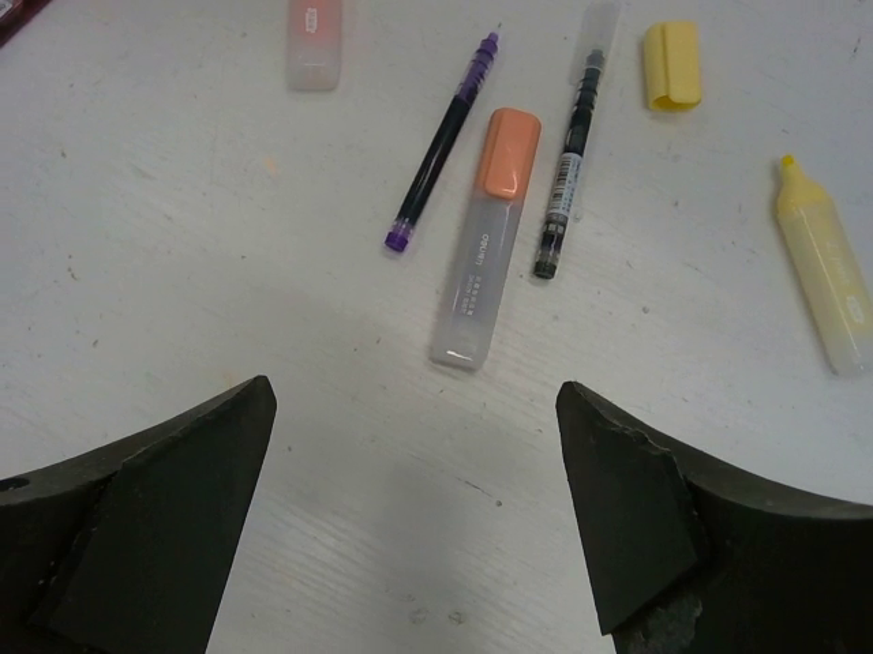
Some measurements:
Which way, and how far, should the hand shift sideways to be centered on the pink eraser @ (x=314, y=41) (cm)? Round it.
5 centimeters left or so.
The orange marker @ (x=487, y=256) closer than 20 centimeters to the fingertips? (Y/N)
Y
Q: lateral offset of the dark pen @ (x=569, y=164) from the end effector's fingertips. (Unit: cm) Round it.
Around 6 centimeters right.
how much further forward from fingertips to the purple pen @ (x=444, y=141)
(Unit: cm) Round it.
That'd be 14 centimeters.
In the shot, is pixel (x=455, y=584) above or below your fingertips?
In the shot, pixel (x=455, y=584) is below the fingertips.
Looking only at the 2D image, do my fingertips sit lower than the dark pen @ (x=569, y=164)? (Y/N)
Y.
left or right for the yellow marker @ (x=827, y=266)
Right, as far as I can tell.
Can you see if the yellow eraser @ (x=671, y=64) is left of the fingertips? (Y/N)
N
